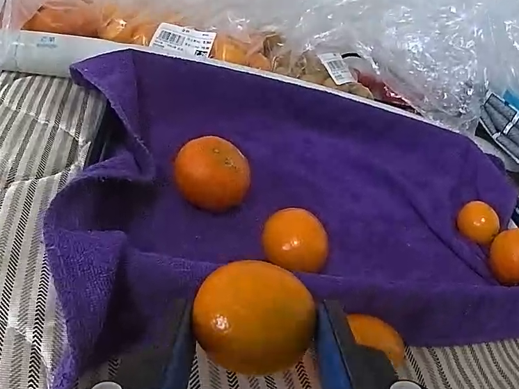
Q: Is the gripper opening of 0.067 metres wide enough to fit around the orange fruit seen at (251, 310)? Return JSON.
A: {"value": true}
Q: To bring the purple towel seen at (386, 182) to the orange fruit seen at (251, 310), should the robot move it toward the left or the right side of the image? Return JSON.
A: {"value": "left"}
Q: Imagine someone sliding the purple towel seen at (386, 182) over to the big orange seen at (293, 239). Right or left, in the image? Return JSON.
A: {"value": "left"}
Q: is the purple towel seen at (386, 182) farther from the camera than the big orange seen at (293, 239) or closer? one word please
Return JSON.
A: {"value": "farther"}
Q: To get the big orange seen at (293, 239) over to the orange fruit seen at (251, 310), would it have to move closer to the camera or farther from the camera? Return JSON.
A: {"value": "closer"}
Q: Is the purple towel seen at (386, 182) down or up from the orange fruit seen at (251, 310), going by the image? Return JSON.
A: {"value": "up"}
